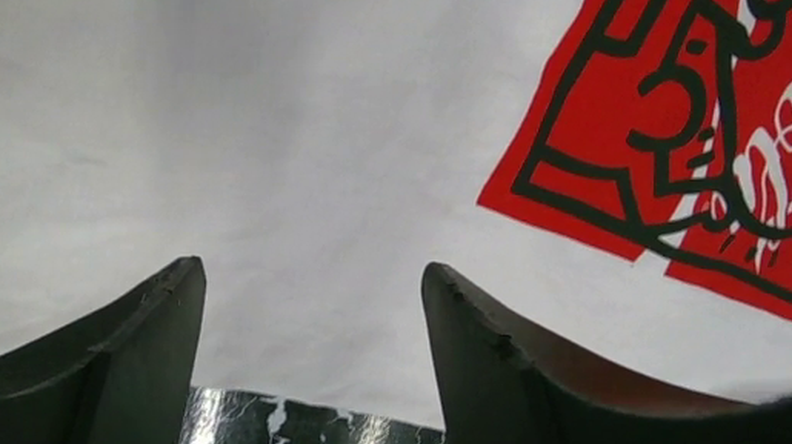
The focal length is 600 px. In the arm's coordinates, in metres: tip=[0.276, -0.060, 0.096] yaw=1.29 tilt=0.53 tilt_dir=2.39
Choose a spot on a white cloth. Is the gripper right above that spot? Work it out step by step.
White cloth: pixel (254, 49)
Going straight down, the gripper lands at: (257, 166)
Offset right in the image ≈ 0.000 m
Offset up in the image ≈ 0.044 m
Image right, in the arm's axes = (cos(yaw), sin(yaw)) = (cos(1.29), sin(1.29)) = (0.277, 0.961)
Image up, in the arm's axes = (-sin(yaw), cos(yaw)) = (-0.961, 0.277)
Move = offset right · image right + offset up · image up = 0.000 · (0.277, 0.961) + 0.044 · (-0.961, 0.277) = (-0.042, 0.012) m
Goal = tip + move = (0.276, -0.060) + (-0.042, 0.012) = (0.234, -0.048) m
Length of the move = √((-0.042)² + 0.012²) = 0.044 m
Lined up (within 0.02 m)? 0.044 ≥ 0.02, so no
